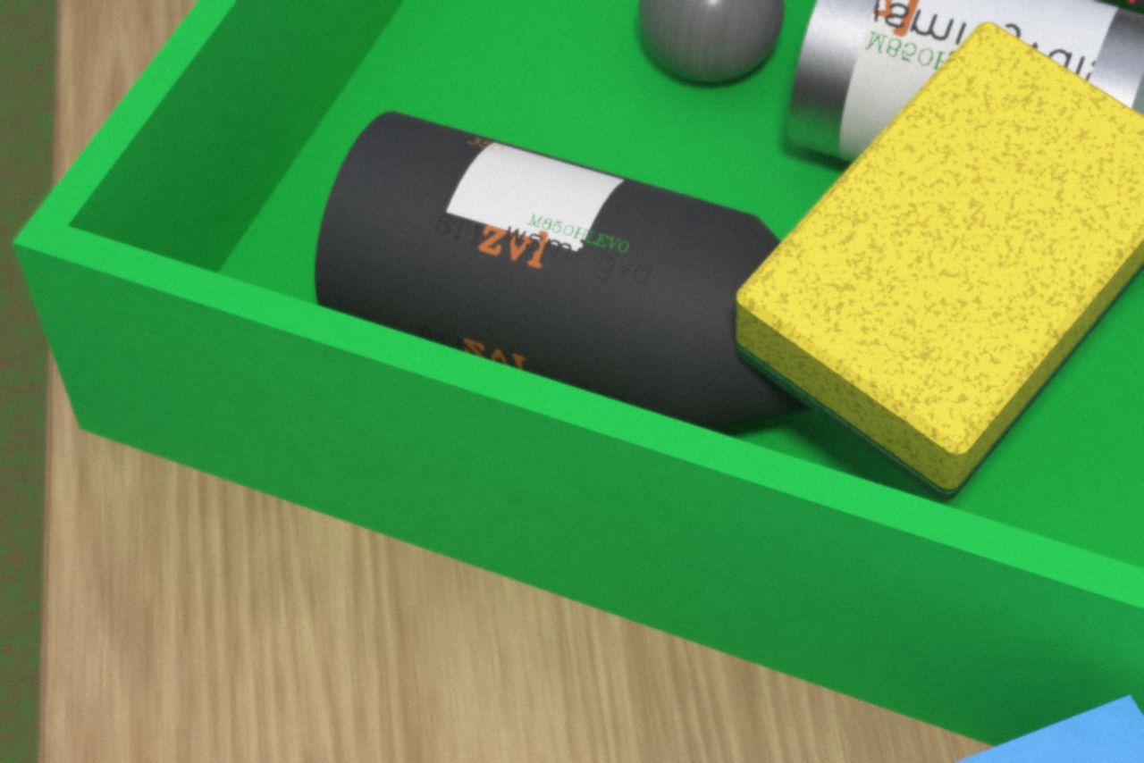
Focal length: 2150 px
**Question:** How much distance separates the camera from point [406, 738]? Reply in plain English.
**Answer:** It's roughly 51 cm from the lens.

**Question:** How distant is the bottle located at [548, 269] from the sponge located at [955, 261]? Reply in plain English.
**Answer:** I get 10 cm.

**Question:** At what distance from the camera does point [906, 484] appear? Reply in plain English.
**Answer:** 55 cm, roughly.

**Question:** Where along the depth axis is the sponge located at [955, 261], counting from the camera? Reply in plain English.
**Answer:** It's about 49 cm away.

